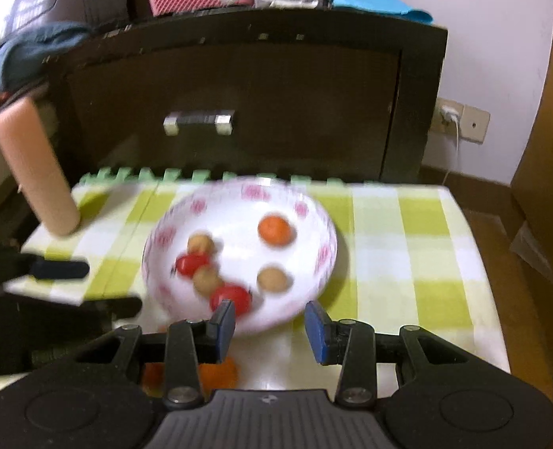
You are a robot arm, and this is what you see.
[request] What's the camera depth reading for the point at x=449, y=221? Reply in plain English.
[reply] The point at x=449, y=221 has a depth from the camera of 305 mm.
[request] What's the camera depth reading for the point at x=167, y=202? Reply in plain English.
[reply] The point at x=167, y=202 has a depth from the camera of 367 mm.
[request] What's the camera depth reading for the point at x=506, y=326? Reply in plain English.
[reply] The point at x=506, y=326 has a depth from the camera of 491 mm.
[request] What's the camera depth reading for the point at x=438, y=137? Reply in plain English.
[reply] The point at x=438, y=137 has a depth from the camera of 676 mm.
